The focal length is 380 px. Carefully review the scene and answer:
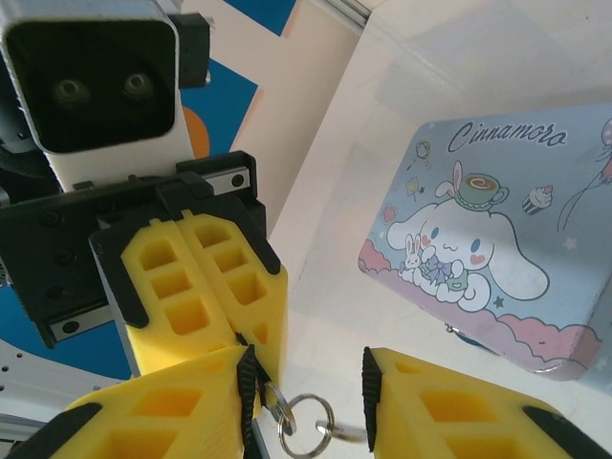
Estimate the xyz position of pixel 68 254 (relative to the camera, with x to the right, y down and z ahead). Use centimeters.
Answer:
(-8.2, 0.9, 13.0)

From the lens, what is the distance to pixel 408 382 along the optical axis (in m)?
0.071

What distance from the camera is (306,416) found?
0.411 meters

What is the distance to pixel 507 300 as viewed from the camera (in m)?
0.181

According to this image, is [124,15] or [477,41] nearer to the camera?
[124,15]

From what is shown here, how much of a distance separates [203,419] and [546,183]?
193 mm

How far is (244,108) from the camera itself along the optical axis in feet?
2.479

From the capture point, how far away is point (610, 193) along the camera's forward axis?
158 millimetres

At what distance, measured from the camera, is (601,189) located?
16.1 cm

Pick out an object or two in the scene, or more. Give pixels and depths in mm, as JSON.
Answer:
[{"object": "tin", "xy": [478, 249], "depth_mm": 206}]

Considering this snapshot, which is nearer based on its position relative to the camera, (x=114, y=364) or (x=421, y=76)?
(x=421, y=76)

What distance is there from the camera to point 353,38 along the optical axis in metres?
0.808

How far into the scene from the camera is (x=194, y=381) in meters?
0.072

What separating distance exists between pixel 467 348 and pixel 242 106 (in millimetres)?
632

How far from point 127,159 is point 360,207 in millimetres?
373

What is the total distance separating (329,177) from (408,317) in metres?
0.320

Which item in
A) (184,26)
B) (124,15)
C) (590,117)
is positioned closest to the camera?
(124,15)

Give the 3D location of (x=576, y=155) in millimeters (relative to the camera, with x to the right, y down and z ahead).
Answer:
(130, -35, 177)
